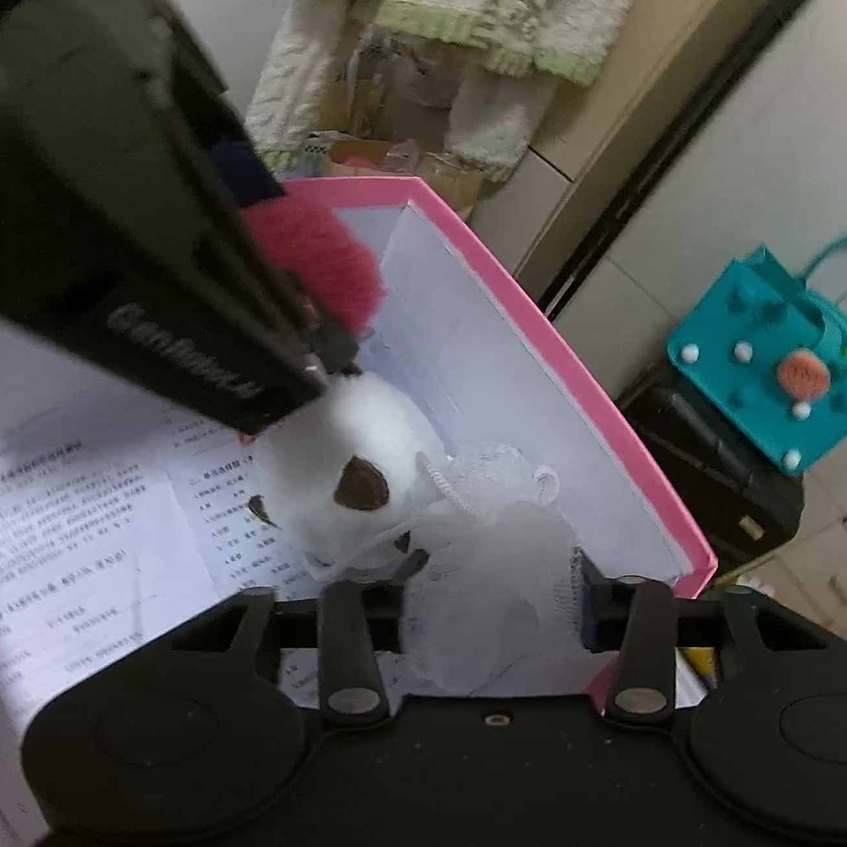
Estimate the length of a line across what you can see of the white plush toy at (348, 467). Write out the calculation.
True span ≈ 6.9 cm
Opposite edges: (279, 527), (418, 408)
Span in the image = sqrt((418 - 279)^2 + (527 - 408)^2) = 183 px
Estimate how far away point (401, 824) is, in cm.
3.6
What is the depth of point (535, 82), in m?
0.734
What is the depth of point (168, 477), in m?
0.184
